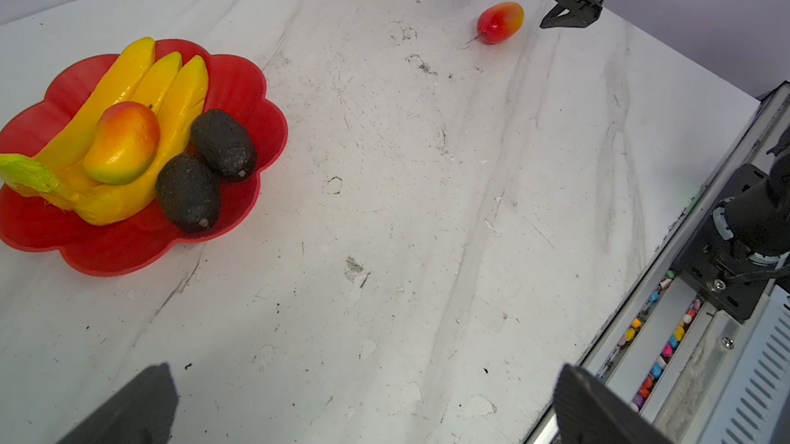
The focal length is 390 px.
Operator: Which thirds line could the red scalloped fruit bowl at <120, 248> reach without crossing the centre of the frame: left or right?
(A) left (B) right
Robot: (A)
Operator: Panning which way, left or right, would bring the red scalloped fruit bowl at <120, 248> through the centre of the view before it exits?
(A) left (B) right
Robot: (A)
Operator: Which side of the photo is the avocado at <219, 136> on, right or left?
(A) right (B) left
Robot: (B)
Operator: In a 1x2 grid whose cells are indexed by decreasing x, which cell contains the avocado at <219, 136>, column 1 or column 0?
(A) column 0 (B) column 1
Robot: (B)
